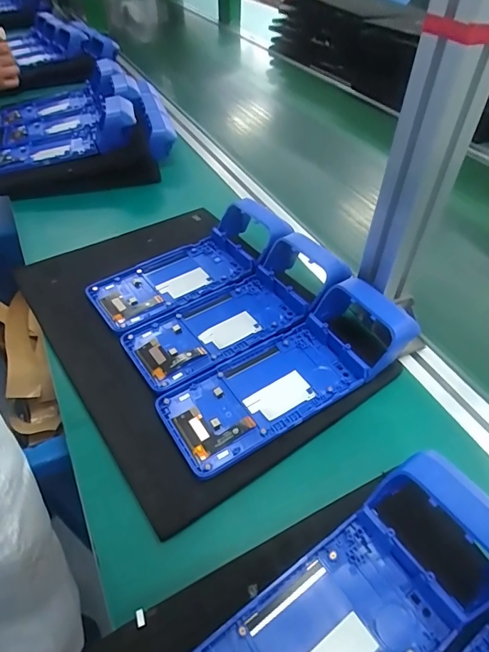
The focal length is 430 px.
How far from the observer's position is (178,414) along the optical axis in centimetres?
34.8

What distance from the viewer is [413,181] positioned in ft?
1.092

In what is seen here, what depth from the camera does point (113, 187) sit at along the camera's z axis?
640mm

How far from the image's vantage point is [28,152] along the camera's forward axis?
64.4 cm

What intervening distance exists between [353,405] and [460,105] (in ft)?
0.776

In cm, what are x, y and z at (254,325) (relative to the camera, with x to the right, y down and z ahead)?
(0.9, 0.0, 41.3)

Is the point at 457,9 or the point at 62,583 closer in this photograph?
the point at 457,9

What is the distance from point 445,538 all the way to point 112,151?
599 millimetres

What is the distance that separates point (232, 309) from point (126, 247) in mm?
175

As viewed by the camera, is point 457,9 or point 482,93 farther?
point 482,93

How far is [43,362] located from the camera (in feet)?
2.154

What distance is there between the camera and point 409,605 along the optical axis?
25.5 cm

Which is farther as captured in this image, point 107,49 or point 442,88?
point 107,49

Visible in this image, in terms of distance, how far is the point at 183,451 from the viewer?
0.323 metres

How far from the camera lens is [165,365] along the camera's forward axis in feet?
1.237

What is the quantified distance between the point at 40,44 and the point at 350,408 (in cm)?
119.5

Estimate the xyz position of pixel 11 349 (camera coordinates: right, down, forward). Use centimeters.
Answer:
(-36.5, 3.7, 66.9)

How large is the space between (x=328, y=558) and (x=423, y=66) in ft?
1.084

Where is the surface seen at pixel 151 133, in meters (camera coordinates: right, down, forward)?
(-0.141, -0.291, 0.648)

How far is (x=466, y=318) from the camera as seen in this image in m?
0.580

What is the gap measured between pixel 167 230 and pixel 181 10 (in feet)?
5.265

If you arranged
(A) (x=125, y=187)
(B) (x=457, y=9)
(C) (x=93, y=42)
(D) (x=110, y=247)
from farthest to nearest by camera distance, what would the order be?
(C) (x=93, y=42)
(A) (x=125, y=187)
(D) (x=110, y=247)
(B) (x=457, y=9)

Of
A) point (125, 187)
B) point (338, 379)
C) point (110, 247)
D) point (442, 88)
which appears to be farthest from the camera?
point (125, 187)
